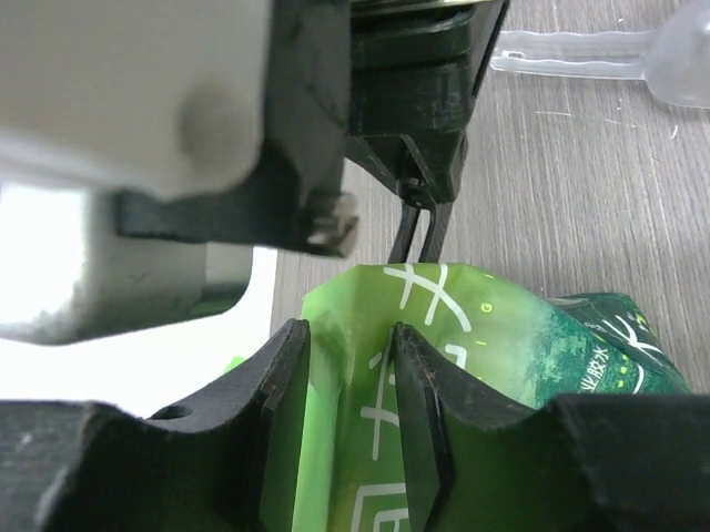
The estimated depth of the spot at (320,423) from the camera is 14.2 cm.
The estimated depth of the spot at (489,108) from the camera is 35.2 cm.
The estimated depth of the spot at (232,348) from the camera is 49.2 cm.
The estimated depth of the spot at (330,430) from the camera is 13.8 cm.
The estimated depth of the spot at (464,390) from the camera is 7.9 cm.
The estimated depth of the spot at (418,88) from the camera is 7.2 cm.
